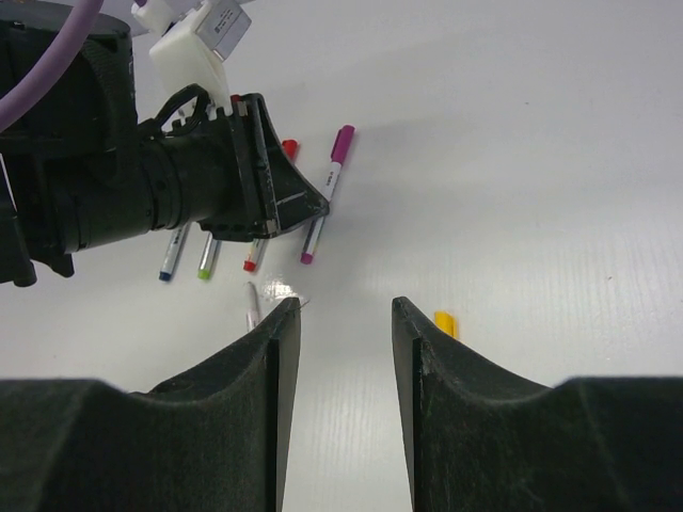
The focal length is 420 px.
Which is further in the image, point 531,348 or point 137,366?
point 137,366

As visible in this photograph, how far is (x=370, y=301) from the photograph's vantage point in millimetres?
333

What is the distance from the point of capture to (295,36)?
1.631ft

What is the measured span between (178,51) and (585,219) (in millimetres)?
293

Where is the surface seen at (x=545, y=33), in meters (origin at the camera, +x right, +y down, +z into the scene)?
(0.177, -0.204, 0.371)

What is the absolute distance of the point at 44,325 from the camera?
1.508 feet

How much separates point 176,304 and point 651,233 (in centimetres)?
39.5

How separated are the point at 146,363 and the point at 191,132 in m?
0.23

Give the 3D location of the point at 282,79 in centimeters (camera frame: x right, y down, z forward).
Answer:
(-7.6, -20.8, 47.5)

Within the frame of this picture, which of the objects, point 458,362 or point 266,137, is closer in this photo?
point 458,362

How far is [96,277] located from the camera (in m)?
0.46

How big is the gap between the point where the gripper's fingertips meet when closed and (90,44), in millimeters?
157

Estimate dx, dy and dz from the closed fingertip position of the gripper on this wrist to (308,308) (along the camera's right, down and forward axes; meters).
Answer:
(-0.032, 0.023, 0.201)

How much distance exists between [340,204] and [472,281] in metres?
0.14

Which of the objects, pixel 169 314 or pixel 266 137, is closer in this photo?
pixel 266 137

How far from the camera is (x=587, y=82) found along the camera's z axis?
338 millimetres

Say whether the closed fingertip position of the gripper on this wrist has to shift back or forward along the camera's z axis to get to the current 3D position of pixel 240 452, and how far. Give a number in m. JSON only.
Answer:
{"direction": "back", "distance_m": 0.082}

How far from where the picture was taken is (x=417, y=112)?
38.8cm

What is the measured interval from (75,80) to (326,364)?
0.24m

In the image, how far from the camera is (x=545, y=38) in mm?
369

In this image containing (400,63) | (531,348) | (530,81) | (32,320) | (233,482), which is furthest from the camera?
(32,320)

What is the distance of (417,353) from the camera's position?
0.308ft

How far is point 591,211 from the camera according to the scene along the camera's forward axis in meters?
0.30

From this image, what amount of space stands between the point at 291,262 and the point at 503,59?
0.27 m

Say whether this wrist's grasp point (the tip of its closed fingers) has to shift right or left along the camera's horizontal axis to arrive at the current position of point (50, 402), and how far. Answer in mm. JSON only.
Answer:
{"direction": "left", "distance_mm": 23}

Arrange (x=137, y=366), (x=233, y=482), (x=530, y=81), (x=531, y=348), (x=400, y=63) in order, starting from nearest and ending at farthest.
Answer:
(x=233, y=482) → (x=531, y=348) → (x=530, y=81) → (x=137, y=366) → (x=400, y=63)

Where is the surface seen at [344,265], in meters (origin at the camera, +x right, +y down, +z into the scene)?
(-0.004, 0.003, 0.354)
